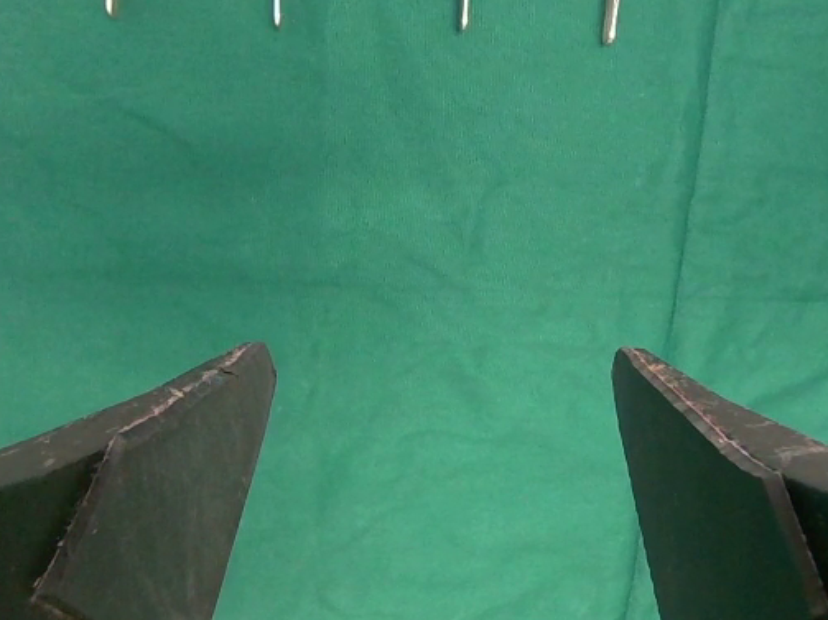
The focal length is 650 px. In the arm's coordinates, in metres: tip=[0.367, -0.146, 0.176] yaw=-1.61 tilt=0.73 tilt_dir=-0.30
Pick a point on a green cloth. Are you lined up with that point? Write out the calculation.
Green cloth: at (445, 217)
Spot straight below the gripper: (378, 264)
Gap right in the image: about 0.032 m
Gap up in the image: about 0.022 m
Image right, in the arm's axes = (cos(yaw), sin(yaw)) = (cos(-1.61), sin(-1.61)) = (-0.039, -0.999)
Image up, in the arm's axes = (-sin(yaw), cos(yaw)) = (0.999, -0.039)
Move = gap right * image right + gap up * image up = 0.032 * (-0.039, -0.999) + 0.022 * (0.999, -0.039) = (0.021, -0.033) m
Goal = tip + move = (0.367, -0.146) + (0.021, -0.033) = (0.388, -0.179) m
Length of the move = sqrt(0.021^2 + (-0.033)^2) = 0.039 m
Lined up (within 0.02 m)? 0.039 >= 0.02, so no
